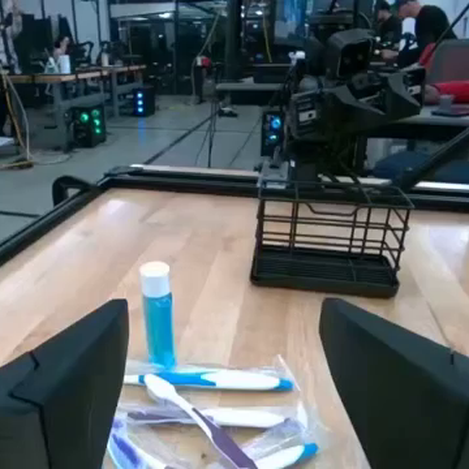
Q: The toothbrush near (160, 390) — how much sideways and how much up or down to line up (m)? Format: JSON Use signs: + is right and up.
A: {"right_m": -0.03, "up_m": -0.15}
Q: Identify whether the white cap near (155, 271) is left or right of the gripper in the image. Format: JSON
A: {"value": "left"}
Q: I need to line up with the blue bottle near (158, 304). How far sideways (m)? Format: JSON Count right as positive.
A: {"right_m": -0.03}
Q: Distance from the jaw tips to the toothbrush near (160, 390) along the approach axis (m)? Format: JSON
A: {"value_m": 0.15}
